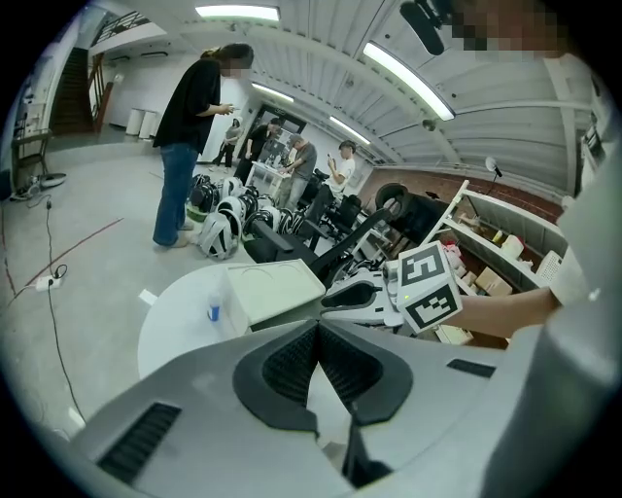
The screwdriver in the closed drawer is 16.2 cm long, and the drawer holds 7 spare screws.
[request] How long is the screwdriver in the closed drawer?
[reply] The screwdriver is 16.2 cm long.
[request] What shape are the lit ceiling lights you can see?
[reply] The ceiling lights are long, narrow rectangles.
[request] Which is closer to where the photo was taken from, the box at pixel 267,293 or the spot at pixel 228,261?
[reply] The box at pixel 267,293
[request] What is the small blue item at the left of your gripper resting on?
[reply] A white round table.
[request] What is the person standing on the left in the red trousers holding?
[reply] The trousers are blue jeans, not red.
